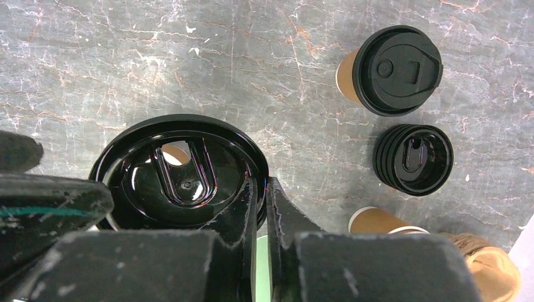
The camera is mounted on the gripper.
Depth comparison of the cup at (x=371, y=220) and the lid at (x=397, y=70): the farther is the cup.
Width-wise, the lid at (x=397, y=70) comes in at 82 millimeters.
